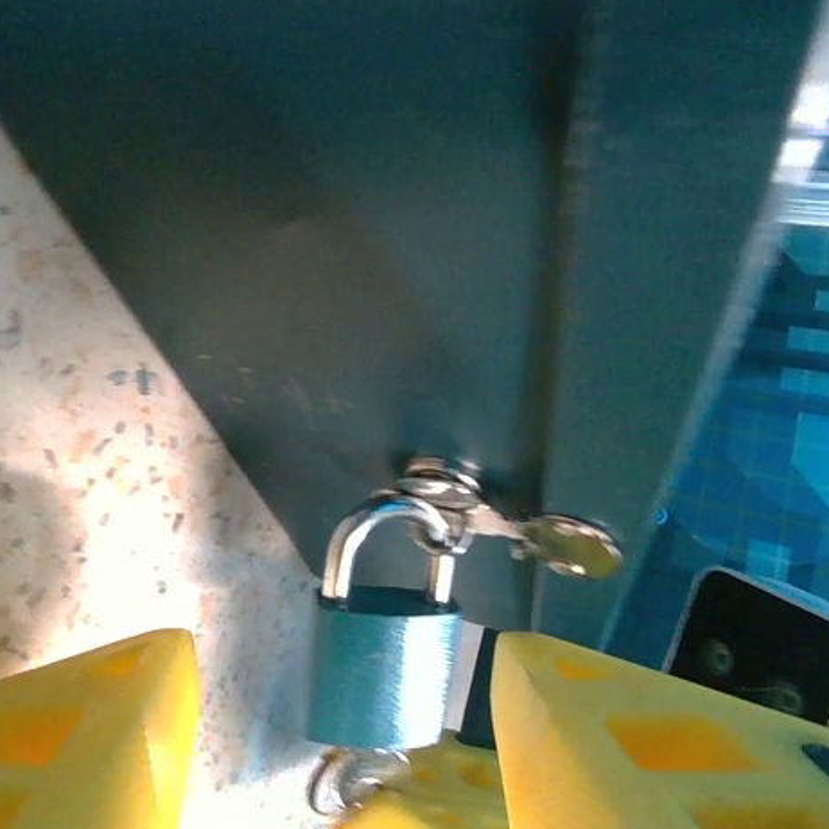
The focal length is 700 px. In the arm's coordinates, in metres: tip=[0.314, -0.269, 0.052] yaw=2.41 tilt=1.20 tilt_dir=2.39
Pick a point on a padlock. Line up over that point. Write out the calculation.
Padlock: pixel (383, 639)
Where the gripper would land: (101, 589)
Error right in the image ≈ 0.018 m
Error up in the image ≈ -0.012 m
Image right, in the arm's axes = (cos(yaw), sin(yaw)) = (cos(2.41), sin(2.41)) = (-0.744, 0.668)
Image up, in the arm's axes = (-sin(yaw), cos(yaw)) = (-0.668, -0.744)
Move = error right * image right + error up * image up = 0.018 * (-0.744, 0.668) + (-0.012) * (-0.668, -0.744) = (-0.005, 0.021) m
New position = tip + move = (0.314, -0.269) + (-0.005, 0.021) = (0.309, -0.248) m
Length of the move = sqrt((-0.005)^2 + 0.021^2) = 0.022 m
Lined up before moving (within 0.02 m)? 0.022 >= 0.02, so no
